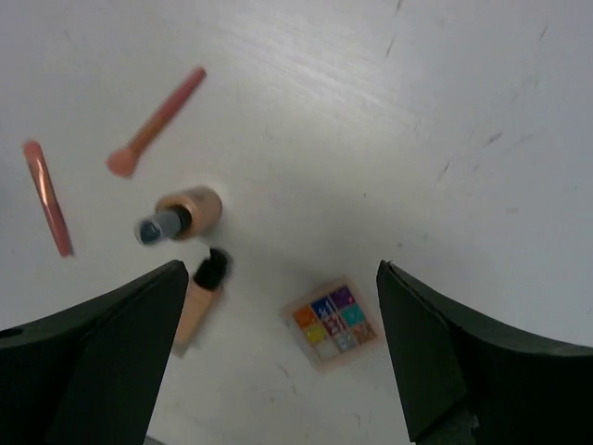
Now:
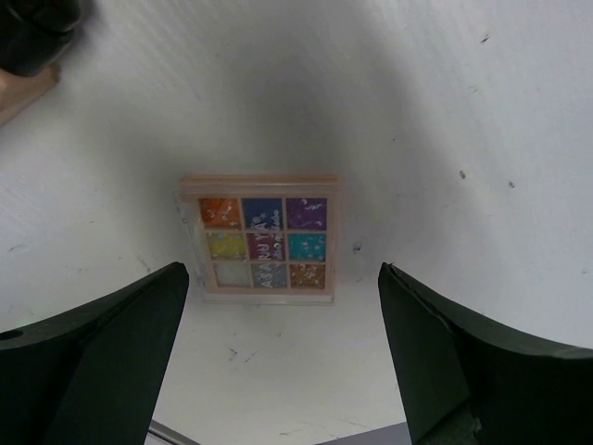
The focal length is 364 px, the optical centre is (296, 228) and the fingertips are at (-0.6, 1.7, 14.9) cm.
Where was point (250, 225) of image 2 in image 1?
[320, 317]
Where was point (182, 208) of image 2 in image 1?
[286, 322]
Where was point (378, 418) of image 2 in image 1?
out of view
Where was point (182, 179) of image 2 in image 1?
[281, 308]
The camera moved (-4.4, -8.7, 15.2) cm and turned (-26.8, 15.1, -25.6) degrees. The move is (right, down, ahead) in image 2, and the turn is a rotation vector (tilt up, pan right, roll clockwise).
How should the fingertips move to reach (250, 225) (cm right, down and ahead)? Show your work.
In image 1: (320, 317)
Lens distortion: small
Corrected for the turn = (320, 317) rotated by (26.8, -15.1, 25.6) degrees = (221, 128)
Shift in y = 128 - 225 = -97 px
Pixels from centre = 128 - 228 = -100 px
Depth = (focal length * move down - pixels from centre * move ahead) / shift = (364 * (-8.7) - (-100) * 15.2) / (-97) = (-3166.8 - (-1520)) / (-97) = -1646.8 / (-97) = 17.0 cm
Right of the camera = (x - centre x) * depth / focal length = (250 - 296) * 17.0 / 364 = -2.1 cm
Down from the camera = (y - centre y) * depth / focal length = (225 - 228) * 17.0 / 364 = -0.1 cm
From the fingertips = (right, down, depth) - fingertips = (-2.1, -0.1, 17.0) - (-0.6, 1.7, 14.9) = (-1.5, -1.8, 2.1) cm
Between the fingers? no
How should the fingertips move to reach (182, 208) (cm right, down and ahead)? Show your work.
In image 1: (286, 322)
Lens distortion: small
Corrected for the turn = (286, 322) rotated by (26.8, -15.1, 25.6) degrees = (186, 117)
Shift in y = 117 - 208 = -91 px
Pixels from centre = 117 - 228 = -111 px
Depth = (focal length * move down - pixels from centre * move ahead) / shift = (364 * (-8.7) - (-111) * 15.2) / (-91) = (-3166.8 - (-1687.2)) / (-91) = -1479.6 / (-91) = 16.3 cm
Right of the camera = (x - centre x) * depth / focal length = (182 - 296) * 16.3 / 364 = -5.1 cm
Down from the camera = (y - centre y) * depth / focal length = (208 - 228) * 16.3 / 364 = -0.9 cm
From the fingertips = (right, down, depth) - fingertips = (-5.1, -0.9, 16.3) - (-0.6, 1.7, 14.9) = (-4.5, -2.6, 1.4) cm
Between the fingers? no
